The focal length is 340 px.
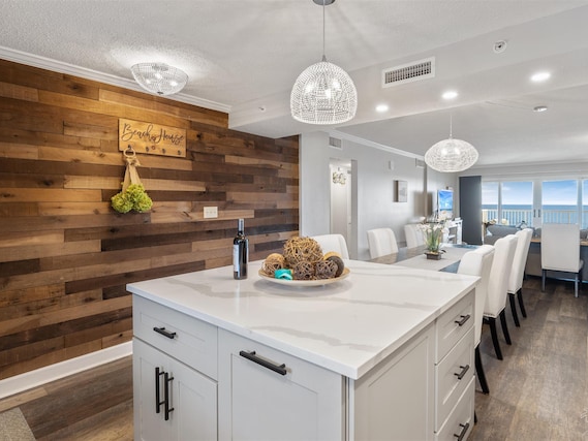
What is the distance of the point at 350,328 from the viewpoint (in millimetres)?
1003

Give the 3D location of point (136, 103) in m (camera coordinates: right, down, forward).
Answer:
(-1.38, -1.03, 3.02)

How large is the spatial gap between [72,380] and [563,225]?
228 inches

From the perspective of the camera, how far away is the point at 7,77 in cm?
238

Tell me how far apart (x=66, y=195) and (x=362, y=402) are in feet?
8.79

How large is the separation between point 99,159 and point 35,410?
1.81 m

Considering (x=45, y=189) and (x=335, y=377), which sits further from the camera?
(x=45, y=189)

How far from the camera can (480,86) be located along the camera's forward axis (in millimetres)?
2292

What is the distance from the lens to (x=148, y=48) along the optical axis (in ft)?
7.62

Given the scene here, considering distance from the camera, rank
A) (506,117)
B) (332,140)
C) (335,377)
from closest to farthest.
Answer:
(335,377)
(506,117)
(332,140)

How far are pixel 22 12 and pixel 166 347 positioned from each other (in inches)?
79.2

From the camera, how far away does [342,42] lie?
221 centimetres

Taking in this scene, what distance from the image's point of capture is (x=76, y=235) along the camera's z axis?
269 cm

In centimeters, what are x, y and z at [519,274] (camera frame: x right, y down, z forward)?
(235, 56, 340)

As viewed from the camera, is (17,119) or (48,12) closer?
(48,12)

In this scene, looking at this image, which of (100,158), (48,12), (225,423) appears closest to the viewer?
(225,423)

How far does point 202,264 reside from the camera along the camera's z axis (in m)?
3.52

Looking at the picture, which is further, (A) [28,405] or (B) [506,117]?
(B) [506,117]

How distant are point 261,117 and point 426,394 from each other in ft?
9.29

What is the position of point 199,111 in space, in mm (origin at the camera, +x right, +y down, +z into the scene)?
(-954, -1118, 3466)

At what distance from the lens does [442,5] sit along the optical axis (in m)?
1.78

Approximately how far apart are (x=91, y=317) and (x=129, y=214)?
0.89 metres

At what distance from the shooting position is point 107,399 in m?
2.29
